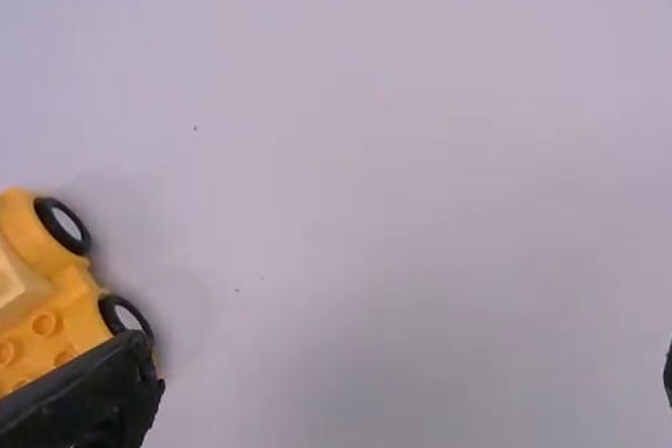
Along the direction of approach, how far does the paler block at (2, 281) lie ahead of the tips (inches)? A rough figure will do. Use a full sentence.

For the fingertips to be even with the paler block at (2, 281), the arm must advance 3 in.

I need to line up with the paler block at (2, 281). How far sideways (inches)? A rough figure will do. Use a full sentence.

The lateral shift required before the jaws line up with the paler block at (2, 281) is 5 in left.

